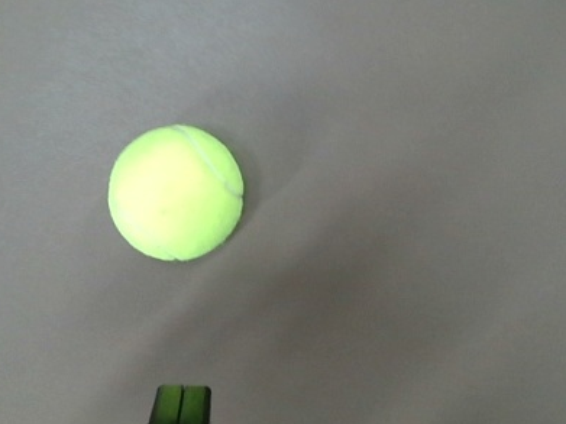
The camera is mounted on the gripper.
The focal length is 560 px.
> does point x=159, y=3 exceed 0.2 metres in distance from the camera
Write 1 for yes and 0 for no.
1
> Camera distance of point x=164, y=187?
0.250 metres
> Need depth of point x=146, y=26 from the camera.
0.286 metres
